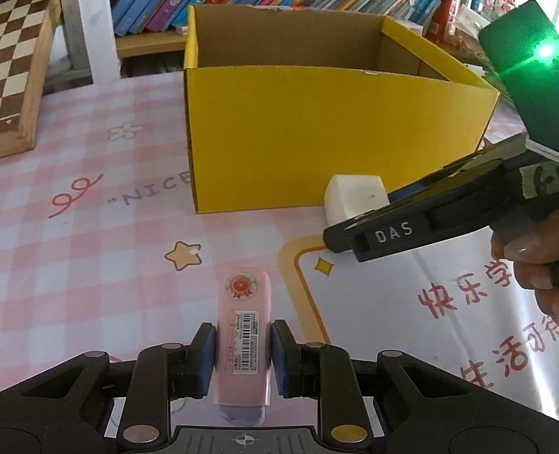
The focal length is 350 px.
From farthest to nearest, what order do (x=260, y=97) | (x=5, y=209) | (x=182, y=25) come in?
(x=182, y=25)
(x=5, y=209)
(x=260, y=97)

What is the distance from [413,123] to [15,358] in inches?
12.48

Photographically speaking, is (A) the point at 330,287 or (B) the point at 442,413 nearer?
(B) the point at 442,413

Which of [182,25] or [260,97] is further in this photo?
[182,25]

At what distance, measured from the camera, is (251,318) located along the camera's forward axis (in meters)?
0.145

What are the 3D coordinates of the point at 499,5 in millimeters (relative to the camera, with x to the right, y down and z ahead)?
(529, -520, 591)

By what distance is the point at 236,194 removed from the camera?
10.26 inches

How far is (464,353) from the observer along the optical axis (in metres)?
0.206

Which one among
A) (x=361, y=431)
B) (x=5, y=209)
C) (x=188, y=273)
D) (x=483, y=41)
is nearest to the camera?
(x=361, y=431)

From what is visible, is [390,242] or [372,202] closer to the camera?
[390,242]

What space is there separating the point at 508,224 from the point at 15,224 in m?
0.344

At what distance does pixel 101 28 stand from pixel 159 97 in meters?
0.142

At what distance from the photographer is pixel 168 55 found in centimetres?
47.9

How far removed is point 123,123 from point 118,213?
0.147 metres

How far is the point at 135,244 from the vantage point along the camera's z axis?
0.242 meters

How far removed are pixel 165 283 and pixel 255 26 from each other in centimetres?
30.0

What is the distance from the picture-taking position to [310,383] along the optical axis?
96 mm

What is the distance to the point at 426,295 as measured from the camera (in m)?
0.236

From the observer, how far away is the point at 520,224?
0.131 meters

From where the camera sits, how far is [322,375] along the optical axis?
0.084 m

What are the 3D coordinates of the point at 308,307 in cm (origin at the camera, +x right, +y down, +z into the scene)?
(1.9, 5.1, 22.2)

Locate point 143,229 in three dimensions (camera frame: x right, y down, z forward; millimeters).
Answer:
(-102, 1, 253)

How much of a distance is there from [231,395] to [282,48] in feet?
1.228
